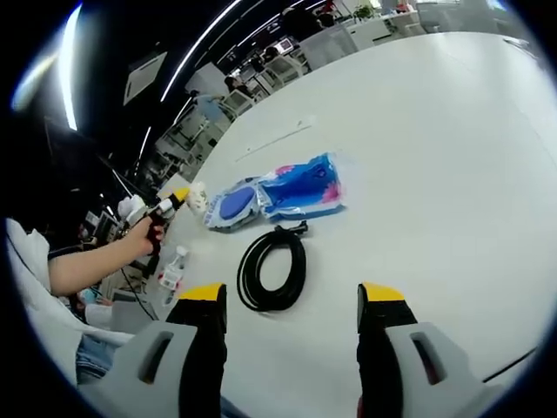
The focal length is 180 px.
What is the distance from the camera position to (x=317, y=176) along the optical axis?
248 millimetres

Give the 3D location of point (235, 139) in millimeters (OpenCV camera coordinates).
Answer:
(-240, -295, 781)

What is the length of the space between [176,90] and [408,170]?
5.99 m

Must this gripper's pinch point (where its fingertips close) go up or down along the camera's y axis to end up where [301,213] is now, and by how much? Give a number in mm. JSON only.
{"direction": "up", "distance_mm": 42}

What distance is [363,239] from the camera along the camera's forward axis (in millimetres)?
184

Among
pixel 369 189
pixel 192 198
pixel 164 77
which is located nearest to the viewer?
pixel 369 189

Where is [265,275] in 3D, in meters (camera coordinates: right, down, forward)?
(-0.030, 0.098, 0.238)

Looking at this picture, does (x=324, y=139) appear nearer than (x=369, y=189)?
No

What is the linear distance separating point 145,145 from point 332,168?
19.732 feet

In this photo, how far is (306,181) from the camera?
10.13 inches

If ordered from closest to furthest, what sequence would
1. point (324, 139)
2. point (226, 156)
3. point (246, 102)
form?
1. point (324, 139)
2. point (226, 156)
3. point (246, 102)

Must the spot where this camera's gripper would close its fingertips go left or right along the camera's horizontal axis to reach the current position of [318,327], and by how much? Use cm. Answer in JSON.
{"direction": "right", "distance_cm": 1.9}

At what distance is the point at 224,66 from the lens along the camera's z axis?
2.75 metres

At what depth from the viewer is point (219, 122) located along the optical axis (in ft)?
11.25

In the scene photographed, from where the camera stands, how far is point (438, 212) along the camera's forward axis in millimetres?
140

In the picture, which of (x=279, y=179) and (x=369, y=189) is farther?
(x=279, y=179)

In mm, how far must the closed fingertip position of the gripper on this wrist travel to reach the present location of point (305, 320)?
80

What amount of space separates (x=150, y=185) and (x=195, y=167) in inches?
68.23

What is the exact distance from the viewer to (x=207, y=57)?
3.63 meters

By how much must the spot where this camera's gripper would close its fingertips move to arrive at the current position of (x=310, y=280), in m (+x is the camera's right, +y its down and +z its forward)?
(0.014, 0.031, 0.067)

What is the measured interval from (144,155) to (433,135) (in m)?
6.14

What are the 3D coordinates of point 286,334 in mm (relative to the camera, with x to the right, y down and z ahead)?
(-1, 146, 168)

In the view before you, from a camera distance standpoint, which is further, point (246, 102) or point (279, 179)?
point (246, 102)

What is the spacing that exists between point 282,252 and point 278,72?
2.95 metres

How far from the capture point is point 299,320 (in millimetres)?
172

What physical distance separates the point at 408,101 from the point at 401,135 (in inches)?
4.16

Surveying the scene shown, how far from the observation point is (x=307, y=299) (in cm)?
18.2
